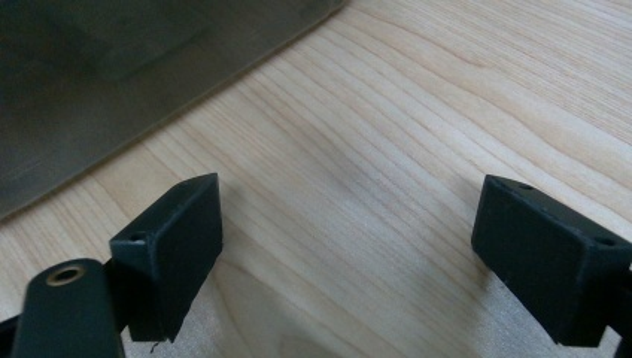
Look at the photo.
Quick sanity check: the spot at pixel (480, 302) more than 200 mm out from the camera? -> no
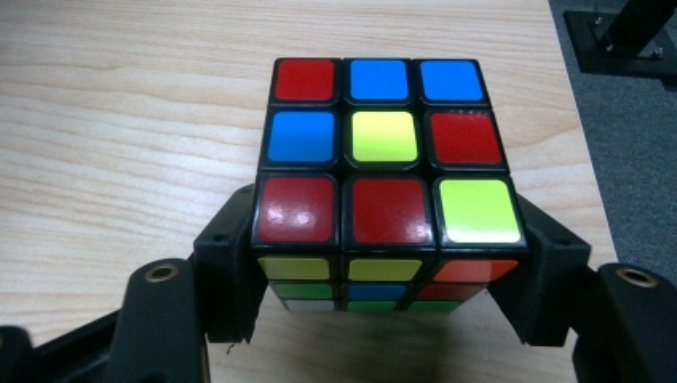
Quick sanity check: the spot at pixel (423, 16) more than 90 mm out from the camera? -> yes
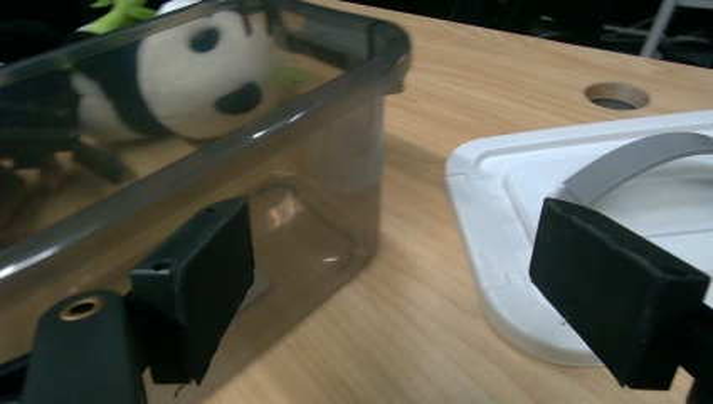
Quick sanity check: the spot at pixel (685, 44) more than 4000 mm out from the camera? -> no
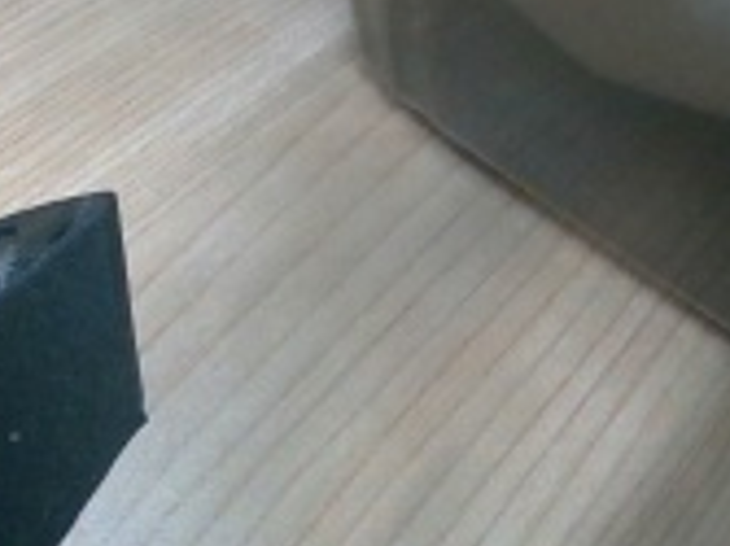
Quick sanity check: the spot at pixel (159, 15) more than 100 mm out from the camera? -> yes
